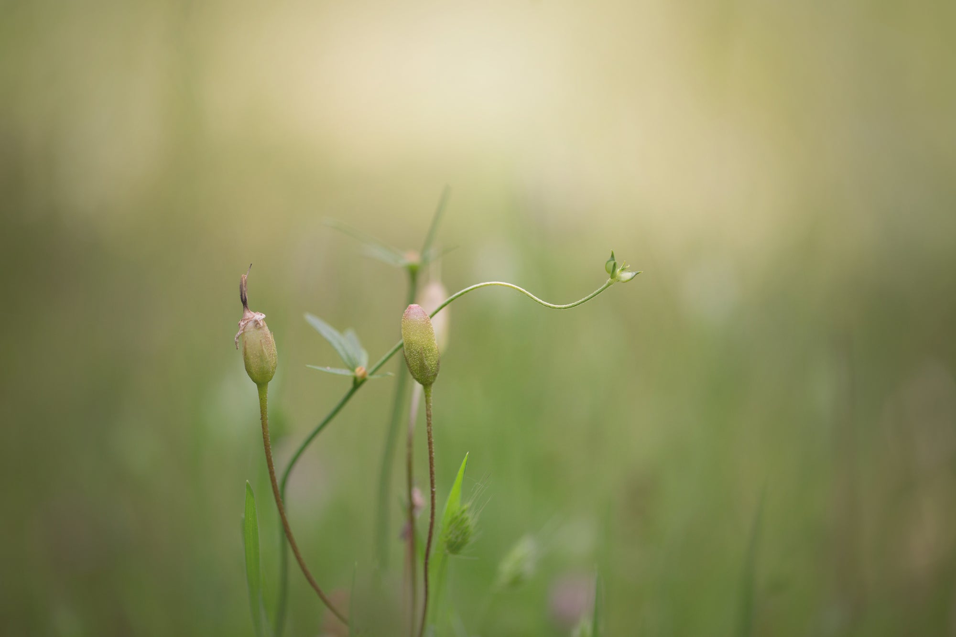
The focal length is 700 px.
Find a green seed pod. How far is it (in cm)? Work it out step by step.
Pixel: (255, 340)
Endpoints: (242, 275), (265, 383)
Size in the image = √((265 - 242)² + (383 - 275)²) = 110 px
Real size ≈ 2.0 cm
Depth = focal length · real size / size in the image = 700 · 2.0 / 110 = 12.7 cm
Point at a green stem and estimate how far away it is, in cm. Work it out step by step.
Pixel: (355, 388)
Endpoints: (275, 632), (608, 279)
Size in the image = √((608 - 275)² + (632 - 279)²) = 485 px
Real size ≈ 9.3 cm
Depth = focal length · real size / size in the image = 700 · 9.3 / 485 = 13.4 cm
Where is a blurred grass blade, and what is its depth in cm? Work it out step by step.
Pixel: (439, 549)
Endpoints: (430, 621), (466, 453)
Size in the image = √((466 - 430)² + (621 - 453)²) = 172 px
Real size ≈ 3.8 cm
Depth = focal length · real size / size in the image = 700 · 3.8 / 172 = 15.5 cm
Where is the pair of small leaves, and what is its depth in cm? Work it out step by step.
Pixel: (342, 349)
Endpoints: (308, 314), (370, 377)
Size in the image = √((370 - 308)² + (377 - 314)²) = 88 px
Real size ≈ 1.7 cm
Depth = focal length · real size / size in the image = 700 · 1.7 / 88 = 13.5 cm
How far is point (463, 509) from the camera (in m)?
0.142
